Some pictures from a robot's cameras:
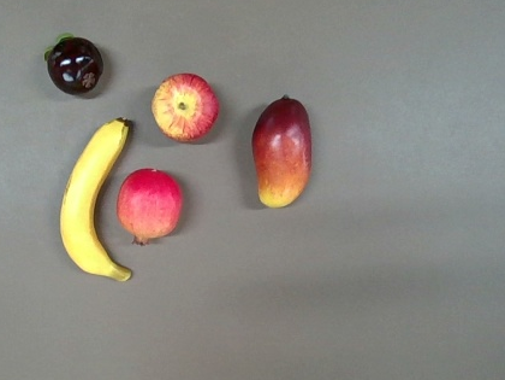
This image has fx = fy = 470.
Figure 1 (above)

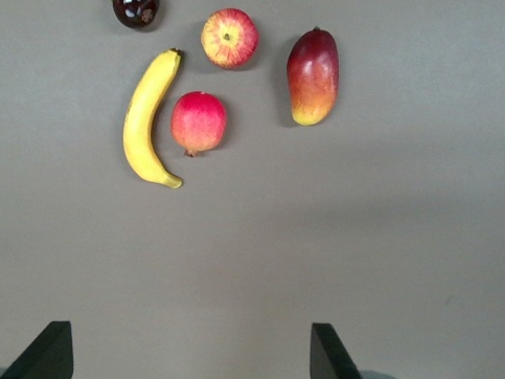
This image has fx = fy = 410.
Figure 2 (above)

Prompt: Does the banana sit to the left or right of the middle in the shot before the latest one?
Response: left

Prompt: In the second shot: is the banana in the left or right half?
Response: left

